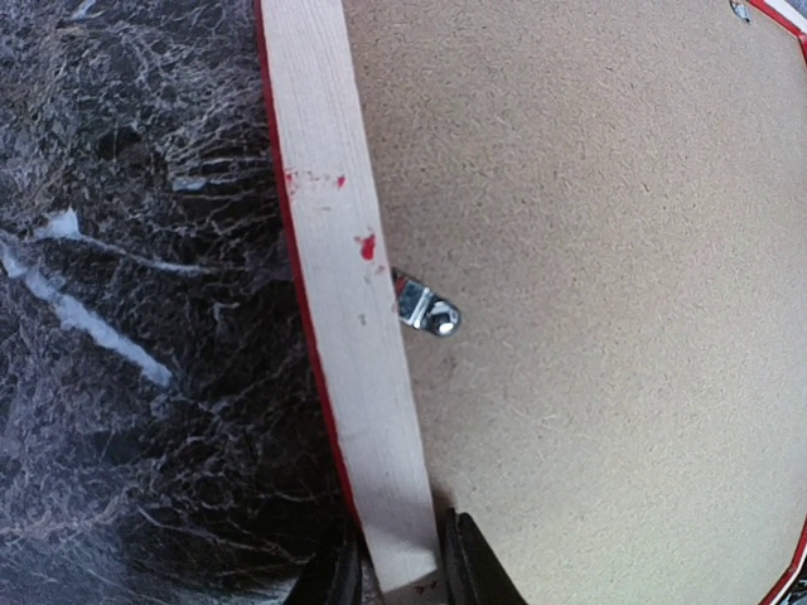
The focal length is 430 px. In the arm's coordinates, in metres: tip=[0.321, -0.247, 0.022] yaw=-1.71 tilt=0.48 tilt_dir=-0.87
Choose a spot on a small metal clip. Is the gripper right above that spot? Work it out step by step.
Small metal clip: at (425, 309)
Going straight down, the gripper lands at: (402, 533)
Gap right in the picture: about 0.007 m
Gap up in the picture: about 0.052 m
Picture right, in the arm's axes = (cos(yaw), sin(yaw)) = (cos(-1.71), sin(-1.71)) = (-0.139, -0.990)
Picture up, in the arm's axes = (-sin(yaw), cos(yaw)) = (0.990, -0.139)
Move = gap right * picture right + gap up * picture up = 0.007 * (-0.139, -0.990) + 0.052 * (0.990, -0.139) = (0.051, -0.014) m
New position = tip + move = (0.321, -0.247) + (0.051, -0.014) = (0.372, -0.261) m
Distance to move = sqrt(0.051^2 + (-0.014)^2) = 0.053 m
Lined up (within 0.02 m)? 0.053 >= 0.02, so no
